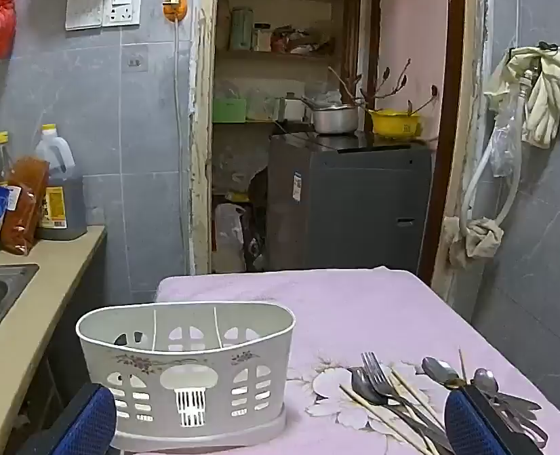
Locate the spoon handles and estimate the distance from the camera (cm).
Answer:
[525, 411], 38.3 cm

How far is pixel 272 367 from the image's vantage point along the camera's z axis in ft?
1.135

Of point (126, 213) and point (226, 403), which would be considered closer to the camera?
point (226, 403)

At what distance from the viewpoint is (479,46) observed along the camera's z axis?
973 millimetres

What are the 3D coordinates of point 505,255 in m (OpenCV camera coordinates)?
(0.643, 0.066, 1.068)

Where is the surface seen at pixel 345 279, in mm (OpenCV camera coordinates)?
(114, 89, 718)

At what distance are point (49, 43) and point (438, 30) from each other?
132.2 cm

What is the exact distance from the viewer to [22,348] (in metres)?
0.458

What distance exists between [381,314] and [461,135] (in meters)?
0.694

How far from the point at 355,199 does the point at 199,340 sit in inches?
44.86

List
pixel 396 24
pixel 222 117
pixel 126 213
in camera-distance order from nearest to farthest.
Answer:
pixel 126 213 < pixel 396 24 < pixel 222 117

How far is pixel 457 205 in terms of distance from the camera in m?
1.107

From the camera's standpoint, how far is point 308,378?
460mm

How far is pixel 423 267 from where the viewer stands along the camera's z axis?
1.290m

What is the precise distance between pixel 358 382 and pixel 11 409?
1.301ft

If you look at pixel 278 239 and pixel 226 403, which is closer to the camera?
pixel 226 403

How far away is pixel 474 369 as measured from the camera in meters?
0.490

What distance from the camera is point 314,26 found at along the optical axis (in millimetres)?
2149
